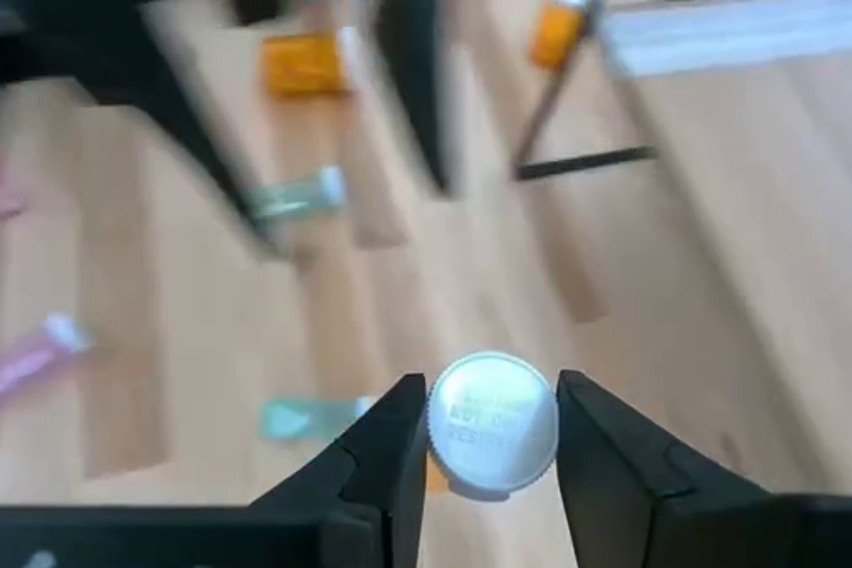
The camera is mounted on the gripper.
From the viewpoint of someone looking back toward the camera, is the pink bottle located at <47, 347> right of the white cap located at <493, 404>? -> yes
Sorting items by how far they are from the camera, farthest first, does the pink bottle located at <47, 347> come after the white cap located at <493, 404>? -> no
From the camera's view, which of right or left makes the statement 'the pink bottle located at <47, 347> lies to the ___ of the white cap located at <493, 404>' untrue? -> right
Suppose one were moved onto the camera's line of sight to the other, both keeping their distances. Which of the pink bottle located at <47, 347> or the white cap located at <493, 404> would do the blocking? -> the white cap
